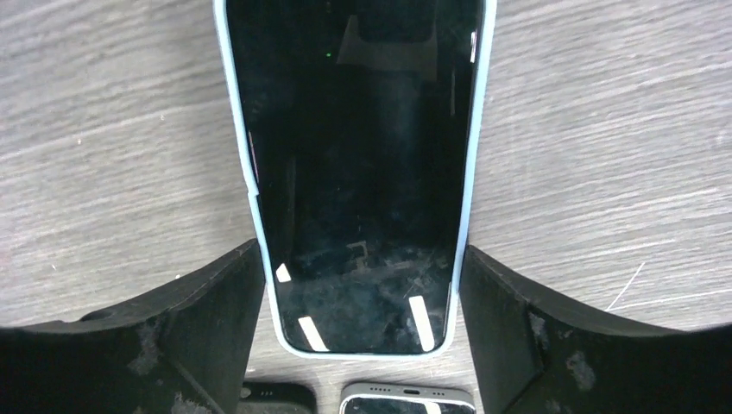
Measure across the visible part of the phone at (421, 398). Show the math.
Real size: about 6.7 cm
Endpoints: (342, 398), (471, 398)
Apparent size = 471 - 342 = 129 px
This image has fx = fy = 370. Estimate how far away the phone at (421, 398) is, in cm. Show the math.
Depth = focal length * real size / apparent size = 370 * 6.7 / 129 = 19.2 cm
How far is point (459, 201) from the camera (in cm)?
12.4
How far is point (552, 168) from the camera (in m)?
0.135
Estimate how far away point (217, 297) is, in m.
0.099
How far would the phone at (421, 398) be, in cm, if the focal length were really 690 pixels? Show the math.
Depth = focal length * real size / apparent size = 690 * 6.7 / 129 = 35.8 cm
